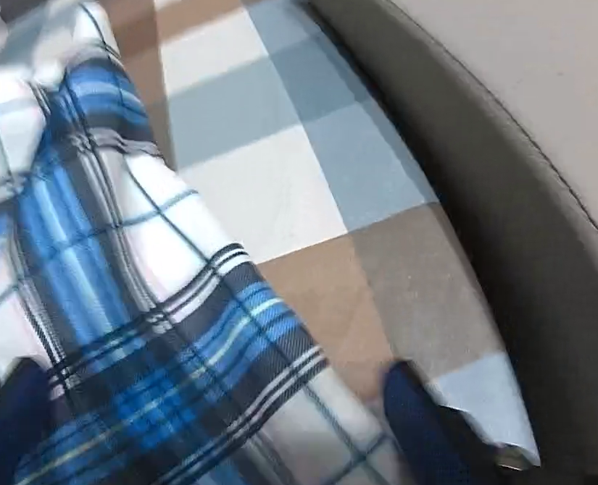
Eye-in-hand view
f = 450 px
* **the point at 191,65 rearward offset from the point at 312,483:** 5.1 inches
* **camera-to-point at 204,54 distance:** 9.7 inches
* **the point at 569,83 distance from viewpoint:** 4.6 inches
